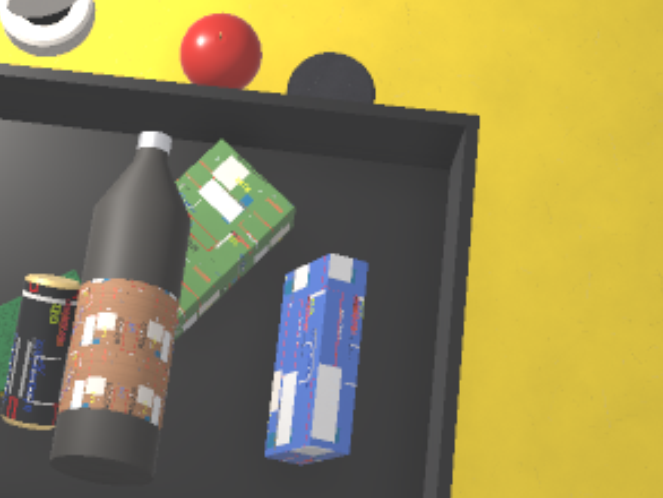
what depth is the box at column 317, row 361 at
Tell me briefly.
Answer: About 143 cm.
Depth to the can at column 39, row 351, please. Tell me briefly.
Answer: Estimated at 145 cm.
From the camera, how far is the bottle at column 125, row 324? Tell me briefly.
Answer: About 137 cm.
How far back from the lens is point column 35, row 32? Tell me briefly.
Answer: It's about 158 cm away.
Estimate depth: point column 75, row 80. Tell me briefly.
Answer: It's 148 cm away.
need distance the bottle at column 125, row 324 to point column 238, row 238
Tell me briefly.
Answer: ~17 cm
